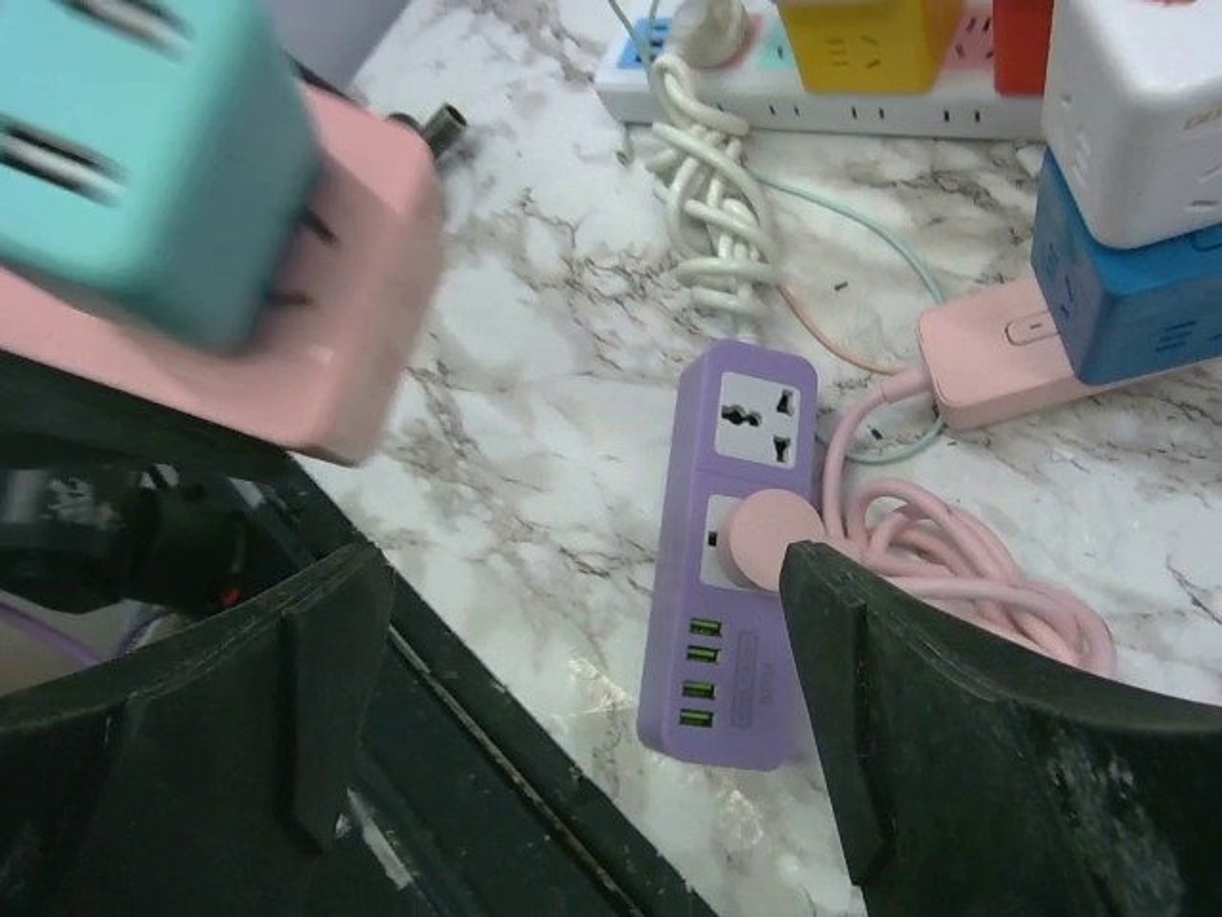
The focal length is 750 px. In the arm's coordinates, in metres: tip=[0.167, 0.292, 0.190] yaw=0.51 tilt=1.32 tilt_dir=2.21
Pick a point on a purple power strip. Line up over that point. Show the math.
Purple power strip: pixel (718, 682)
Spot straight below the gripper: (775, 664)
Gap right in the image: about -0.018 m
Gap up in the image: about -0.006 m
Image right, in the arm's axes = (cos(yaw), sin(yaw)) = (cos(0.51), sin(0.51)) = (0.873, 0.488)
Image up, in the arm's axes = (-sin(yaw), cos(yaw)) = (-0.488, 0.873)
Move = gap right * image right + gap up * image up = -0.018 * (0.873, 0.488) + (-0.006) * (-0.488, 0.873) = (-0.013, -0.014) m
Goal = tip + move = (0.167, 0.292) + (-0.013, -0.014) = (0.154, 0.278) m
Length of the move = sqrt((-0.013)^2 + (-0.014)^2) = 0.019 m
Lined up before moving (within 0.02 m)? 0.019 < 0.02, so yes
